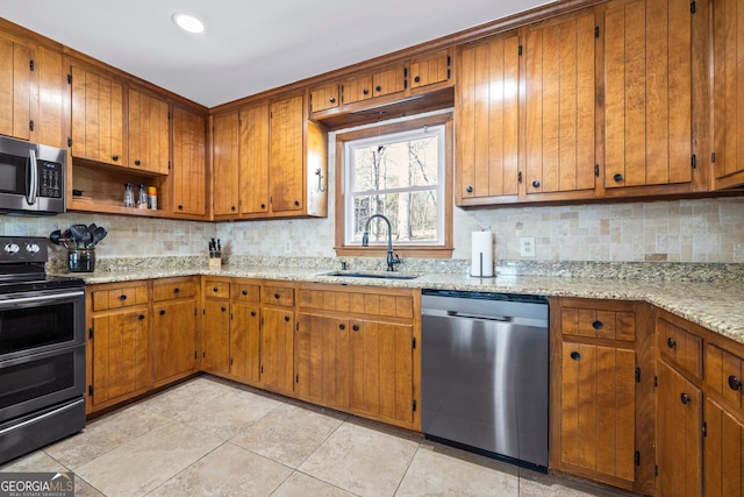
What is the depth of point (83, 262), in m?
2.473
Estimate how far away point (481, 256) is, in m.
2.179
